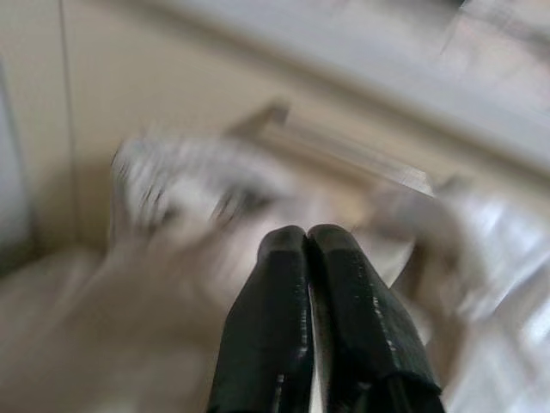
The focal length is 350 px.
Q: distance from camera to the spot at pixel <425, 83>?
A: ~23.2 centimeters
Q: What's the range from the camera to the spot at pixel <340, 275>?
A: ~6.9 centimeters
Q: What's the depth of the spot at pixel <216, 33> in this frame?
A: ~23.5 centimeters
